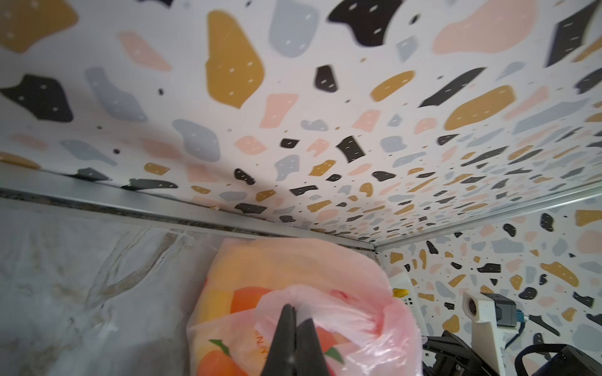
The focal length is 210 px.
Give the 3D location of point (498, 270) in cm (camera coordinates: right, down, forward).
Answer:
(61.7, 21.5, 64.5)

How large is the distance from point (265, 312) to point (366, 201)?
35.3cm

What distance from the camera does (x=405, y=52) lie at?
0.481 feet

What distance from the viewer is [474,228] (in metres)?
0.695

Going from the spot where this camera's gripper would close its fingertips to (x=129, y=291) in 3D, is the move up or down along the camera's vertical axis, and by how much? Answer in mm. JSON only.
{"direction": "down", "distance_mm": 36}

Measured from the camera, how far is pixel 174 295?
0.232 m

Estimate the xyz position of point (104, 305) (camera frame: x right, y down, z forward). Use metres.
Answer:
(-0.172, 0.091, 0.187)

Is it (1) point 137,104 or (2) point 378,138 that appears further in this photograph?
(2) point 378,138

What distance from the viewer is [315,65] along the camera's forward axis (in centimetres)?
14.3

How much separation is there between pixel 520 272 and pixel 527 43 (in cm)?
73.8

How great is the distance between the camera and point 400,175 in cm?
34.1

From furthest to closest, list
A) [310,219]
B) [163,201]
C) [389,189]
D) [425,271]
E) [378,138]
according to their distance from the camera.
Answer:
[425,271] → [310,219] → [389,189] → [163,201] → [378,138]

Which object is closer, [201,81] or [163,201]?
[201,81]

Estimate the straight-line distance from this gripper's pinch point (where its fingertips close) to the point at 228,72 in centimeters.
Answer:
13.8

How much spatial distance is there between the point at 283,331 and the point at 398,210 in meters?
0.507

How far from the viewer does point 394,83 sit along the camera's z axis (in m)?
0.170

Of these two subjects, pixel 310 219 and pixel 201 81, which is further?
pixel 310 219

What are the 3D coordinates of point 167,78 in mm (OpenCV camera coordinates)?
(-81, -68, 131)

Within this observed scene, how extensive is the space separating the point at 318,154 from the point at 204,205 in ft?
0.588

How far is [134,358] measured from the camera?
19.0 centimetres

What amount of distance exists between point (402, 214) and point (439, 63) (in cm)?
44.3

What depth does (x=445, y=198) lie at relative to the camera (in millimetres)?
494

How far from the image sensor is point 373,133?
225 mm

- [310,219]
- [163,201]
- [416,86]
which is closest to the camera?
[416,86]

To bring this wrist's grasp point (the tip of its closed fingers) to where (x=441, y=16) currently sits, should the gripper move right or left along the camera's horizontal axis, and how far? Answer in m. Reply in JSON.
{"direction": "right", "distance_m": 0.089}

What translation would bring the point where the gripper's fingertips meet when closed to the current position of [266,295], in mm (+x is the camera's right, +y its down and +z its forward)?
(-17, 0, 18)

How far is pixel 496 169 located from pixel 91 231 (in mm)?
595
